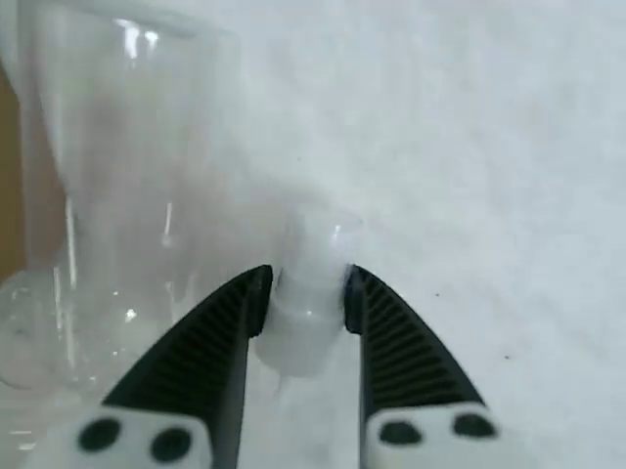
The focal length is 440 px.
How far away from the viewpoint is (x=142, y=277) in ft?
0.52

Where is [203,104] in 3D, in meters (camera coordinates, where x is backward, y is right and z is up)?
(-0.136, -0.036, 0.040)

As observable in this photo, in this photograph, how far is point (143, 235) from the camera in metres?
0.15

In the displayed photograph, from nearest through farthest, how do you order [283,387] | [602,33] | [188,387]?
[188,387] → [602,33] → [283,387]

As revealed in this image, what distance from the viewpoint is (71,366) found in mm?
170

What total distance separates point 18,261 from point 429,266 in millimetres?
141

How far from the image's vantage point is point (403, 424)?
0.256ft

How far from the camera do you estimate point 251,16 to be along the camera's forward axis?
12.6cm

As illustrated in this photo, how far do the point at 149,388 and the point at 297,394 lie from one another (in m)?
0.10

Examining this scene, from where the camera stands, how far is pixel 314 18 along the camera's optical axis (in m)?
0.13

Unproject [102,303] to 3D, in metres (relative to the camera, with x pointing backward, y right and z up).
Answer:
(-0.160, -0.079, -0.025)

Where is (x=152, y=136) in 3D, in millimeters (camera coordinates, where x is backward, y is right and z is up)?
(-140, -54, 31)

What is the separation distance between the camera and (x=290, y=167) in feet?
0.47

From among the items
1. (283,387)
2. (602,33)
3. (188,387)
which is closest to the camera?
(188,387)

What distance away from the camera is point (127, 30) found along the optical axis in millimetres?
129

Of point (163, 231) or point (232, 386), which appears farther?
point (163, 231)

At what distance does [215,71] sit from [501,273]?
0.366 feet

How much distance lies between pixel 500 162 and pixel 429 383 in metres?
0.08

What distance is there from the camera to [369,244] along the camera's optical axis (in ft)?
0.49

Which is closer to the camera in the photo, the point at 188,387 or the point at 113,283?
the point at 188,387

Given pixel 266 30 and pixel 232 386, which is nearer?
pixel 232 386

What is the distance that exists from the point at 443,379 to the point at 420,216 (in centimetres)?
6.3
